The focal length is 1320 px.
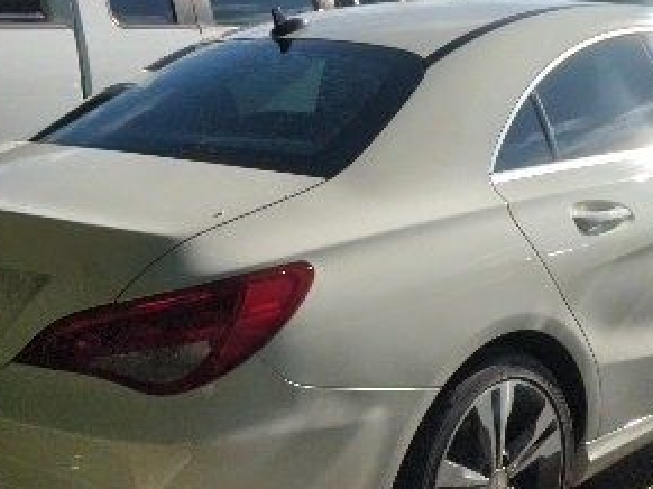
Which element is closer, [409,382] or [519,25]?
[409,382]

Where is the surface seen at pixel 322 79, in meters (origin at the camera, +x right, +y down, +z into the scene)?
(-0.01, -0.46, 3.71)

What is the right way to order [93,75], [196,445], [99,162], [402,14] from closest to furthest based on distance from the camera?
[196,445] < [99,162] < [402,14] < [93,75]

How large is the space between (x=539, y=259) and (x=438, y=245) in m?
0.37

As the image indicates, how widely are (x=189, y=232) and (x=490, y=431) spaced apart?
0.98 meters

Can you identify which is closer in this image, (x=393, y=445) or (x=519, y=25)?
(x=393, y=445)

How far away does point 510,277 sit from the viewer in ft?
10.9

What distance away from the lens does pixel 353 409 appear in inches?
115

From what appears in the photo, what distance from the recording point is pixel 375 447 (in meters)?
2.98

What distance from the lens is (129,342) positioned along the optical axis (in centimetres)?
278

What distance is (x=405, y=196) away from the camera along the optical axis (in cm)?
321

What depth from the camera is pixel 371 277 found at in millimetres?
2997

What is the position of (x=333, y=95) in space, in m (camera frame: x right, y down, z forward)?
(0.02, -0.40, 3.60)

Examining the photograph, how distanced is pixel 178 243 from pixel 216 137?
0.78 m

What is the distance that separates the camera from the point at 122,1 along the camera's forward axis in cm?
605

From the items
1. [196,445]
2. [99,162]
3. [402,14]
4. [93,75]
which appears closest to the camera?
[196,445]

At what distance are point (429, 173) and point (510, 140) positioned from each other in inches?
14.5

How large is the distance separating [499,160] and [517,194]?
0.10 m

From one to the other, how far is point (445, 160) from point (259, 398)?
3.02 ft

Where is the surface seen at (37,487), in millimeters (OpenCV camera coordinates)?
(-621, 524, 2851)

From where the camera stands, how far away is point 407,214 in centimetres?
317

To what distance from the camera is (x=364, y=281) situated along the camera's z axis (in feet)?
9.78
